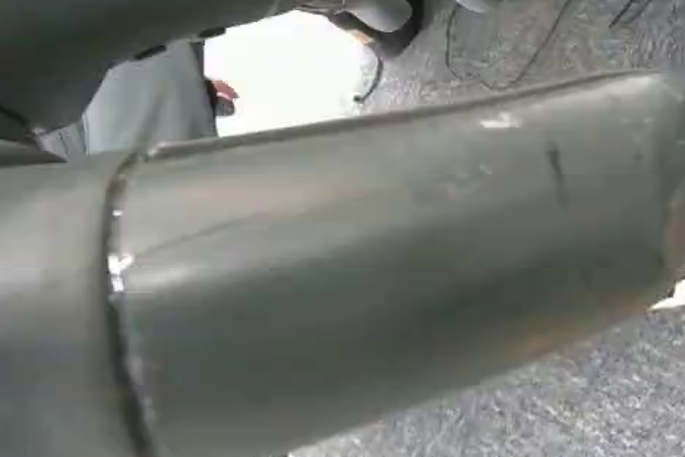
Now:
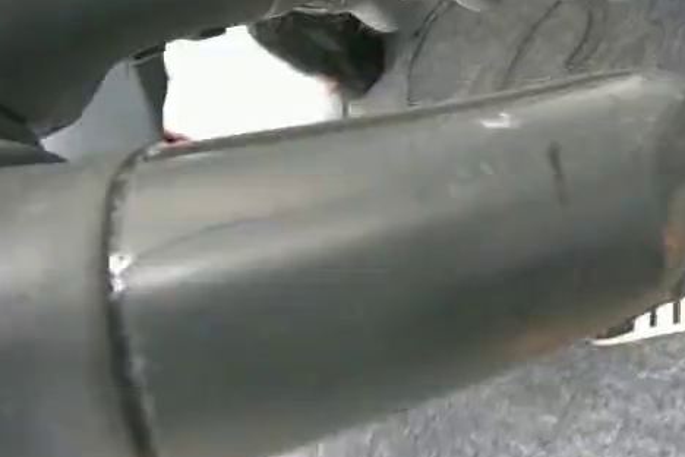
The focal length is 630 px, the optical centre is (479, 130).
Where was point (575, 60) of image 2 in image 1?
[622, 20]
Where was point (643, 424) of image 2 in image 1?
[676, 390]
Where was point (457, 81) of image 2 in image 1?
[497, 39]
